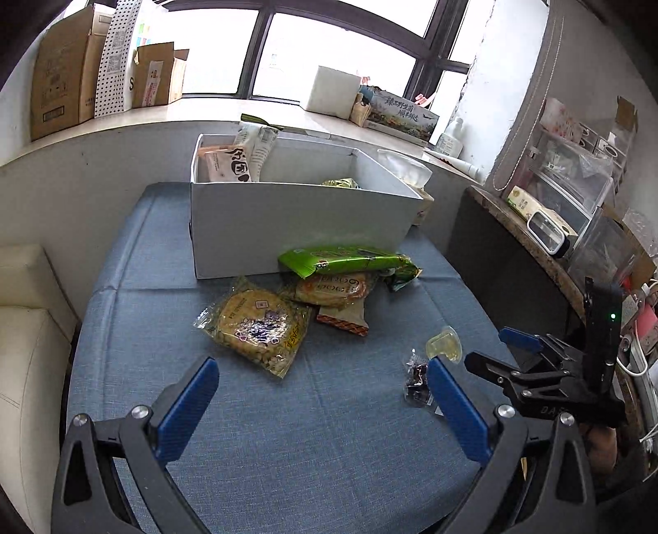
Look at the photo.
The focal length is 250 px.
I want to know how far the blue tablecloth seen at column 312, row 431 is from the camera.
1. 188 mm
2. 125 mm
3. 83 mm
4. 282 mm
1.
Report the point-to-point distance between the blue tablecloth seen at column 312, row 431 and the white box seen at column 296, row 222.
1. 351 mm
2. 207 mm
3. 122 mm
4. 72 mm
2.
Is the dark counter seen at column 513, row 263 less than 1700 mm away from where the picture was taken?
1. Yes
2. No
1.
Determine the distance from the jelly cup seen at column 444, row 343 to the long green pack seen at column 345, row 261.
1. 149 mm
2. 71 mm
1.
What is the direct line distance between the dark counter seen at column 513, row 263 and the orange pack seen at column 333, row 289?
1. 1205 mm
2. 563 mm
1.
The spot at pixel column 276, row 275 or the white box seen at column 296, row 222: which one is farther away from the camera?
1. the spot at pixel column 276, row 275
2. the white box seen at column 296, row 222
1.
Distance of the jelly cup seen at column 444, row 343 from the lens?
1. 534 mm
2. 262 mm
3. 1085 mm
2.
dist the yellow corn-snack bag seen at column 257, row 324 to the dark date packet seen at column 415, row 376?
1. 171 mm
2. 87 mm
3. 44 mm
4. 335 mm
1.
